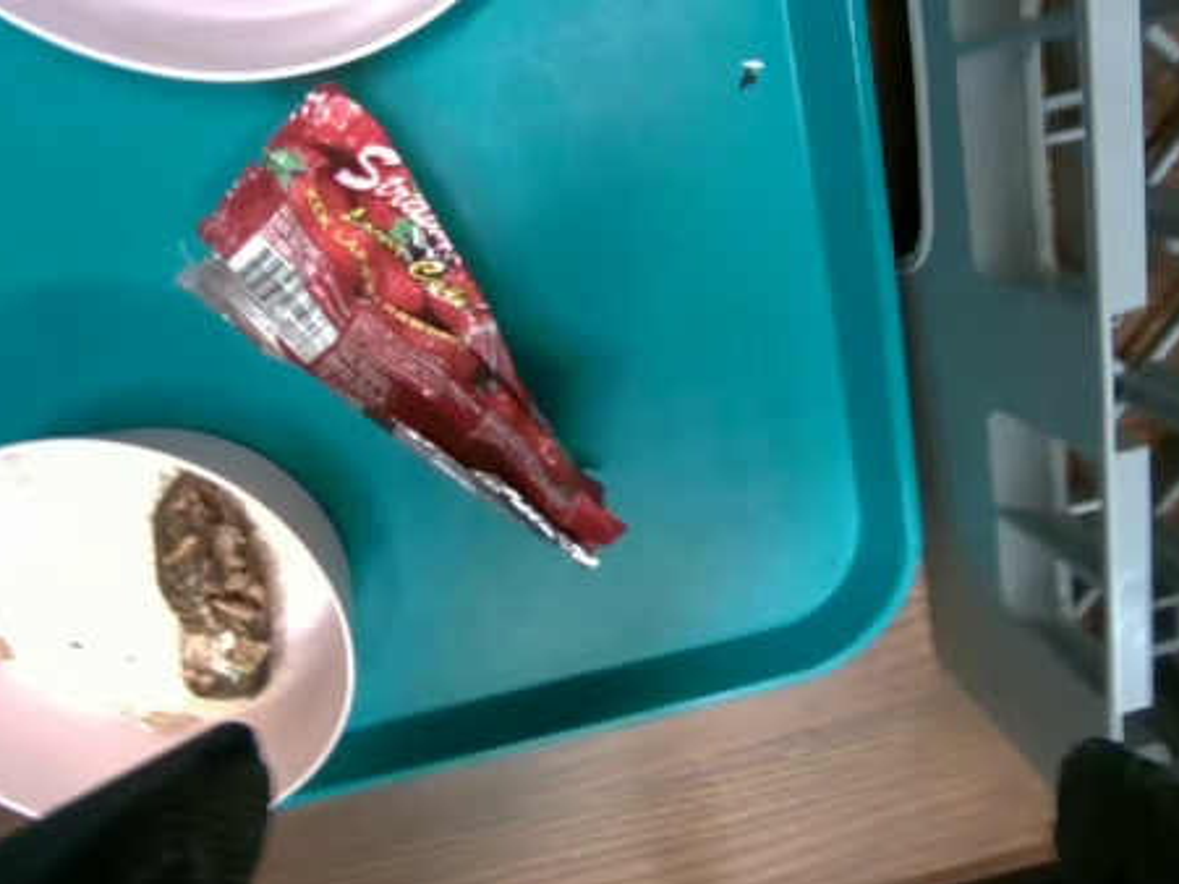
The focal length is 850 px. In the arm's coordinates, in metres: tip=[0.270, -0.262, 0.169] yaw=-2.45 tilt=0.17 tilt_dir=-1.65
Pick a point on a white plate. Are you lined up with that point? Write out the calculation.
White plate: pixel (207, 40)
Where the gripper would land: (595, 398)
Gap right in the picture ≈ -0.092 m
Gap up in the picture ≈ 0.094 m
Picture right, in the arm's axes = (cos(yaw), sin(yaw)) = (cos(-2.45), sin(-2.45)) = (-0.770, -0.638)
Picture up, in the arm's axes = (-sin(yaw), cos(yaw)) = (0.638, -0.770)
Move = gap right · picture right + gap up · picture up = -0.092 · (-0.770, -0.638) + 0.094 · (0.638, -0.770) = (0.131, -0.014) m
Target = tip + move = (0.270, -0.262) + (0.131, -0.014) = (0.401, -0.276) m
Length of the move = √(0.131² + (-0.014)²) = 0.132 m
Lined up (within 0.02 m)? 0.132 ≥ 0.02, so no
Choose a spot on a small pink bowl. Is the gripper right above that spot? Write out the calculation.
Small pink bowl: pixel (27, 749)
Where the gripper would land: (595, 398)
Gap right in the picture ≈ -0.167 m
Gap up in the picture ≈ -0.093 m
Picture right, in the arm's axes = (cos(yaw), sin(yaw)) = (cos(-2.45), sin(-2.45)) = (-0.770, -0.638)
Picture up, in the arm's axes = (-sin(yaw), cos(yaw)) = (0.638, -0.770)
Move = gap right · picture right + gap up · picture up = -0.167 · (-0.770, -0.638) + (-0.093) · (0.638, -0.770) = (0.069, 0.178) m
Target = tip + move = (0.270, -0.262) + (0.069, 0.178) = (0.339, -0.084) m
Length of the move = √(0.069² + 0.178²) = 0.191 m
Lined up (within 0.02 m)? 0.191 ≥ 0.02, so no
